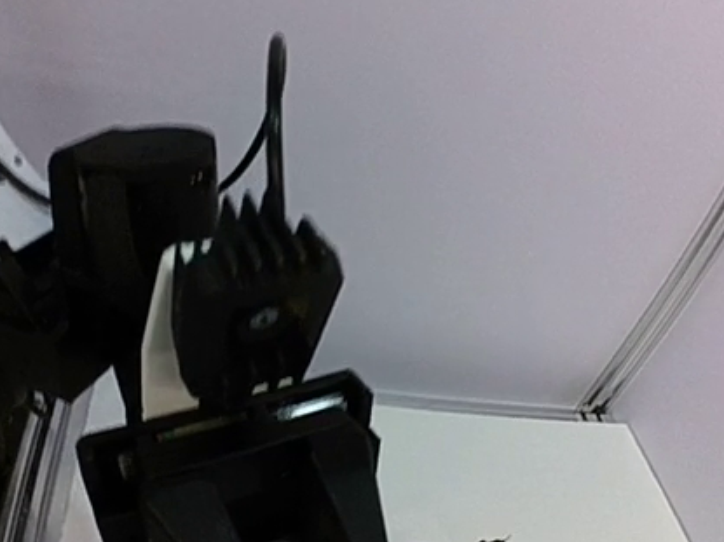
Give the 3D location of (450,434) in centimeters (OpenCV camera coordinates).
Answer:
(10.3, 19.1, 67.3)

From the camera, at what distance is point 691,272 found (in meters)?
0.703

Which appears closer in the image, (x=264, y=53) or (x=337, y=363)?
(x=264, y=53)

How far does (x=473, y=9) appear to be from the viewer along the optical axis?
1.621 feet

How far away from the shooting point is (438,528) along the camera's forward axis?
55.4 centimetres

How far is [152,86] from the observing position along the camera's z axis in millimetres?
494

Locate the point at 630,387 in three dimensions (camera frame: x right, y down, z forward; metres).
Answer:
(0.392, 0.172, 0.800)

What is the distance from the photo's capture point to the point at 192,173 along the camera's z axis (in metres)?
0.213

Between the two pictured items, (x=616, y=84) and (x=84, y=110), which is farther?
(x=616, y=84)

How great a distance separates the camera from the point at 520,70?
1.756 ft

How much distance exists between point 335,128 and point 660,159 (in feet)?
1.229

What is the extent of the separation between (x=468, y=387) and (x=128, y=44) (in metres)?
0.594

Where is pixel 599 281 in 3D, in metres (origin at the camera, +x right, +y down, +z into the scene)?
(0.300, 0.014, 0.714)

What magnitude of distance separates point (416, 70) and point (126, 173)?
38.0 cm

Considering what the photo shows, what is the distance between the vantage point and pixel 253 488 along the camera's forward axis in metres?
0.176

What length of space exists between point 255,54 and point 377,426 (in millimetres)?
410

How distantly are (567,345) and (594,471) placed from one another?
176mm

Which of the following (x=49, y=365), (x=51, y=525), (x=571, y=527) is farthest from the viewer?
(x=571, y=527)

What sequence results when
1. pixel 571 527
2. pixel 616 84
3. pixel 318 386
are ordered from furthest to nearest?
pixel 571 527 → pixel 616 84 → pixel 318 386

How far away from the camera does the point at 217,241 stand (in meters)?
0.125

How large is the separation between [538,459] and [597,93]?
1.410 feet

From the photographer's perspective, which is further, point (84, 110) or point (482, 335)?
point (482, 335)

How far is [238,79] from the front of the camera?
0.503 m
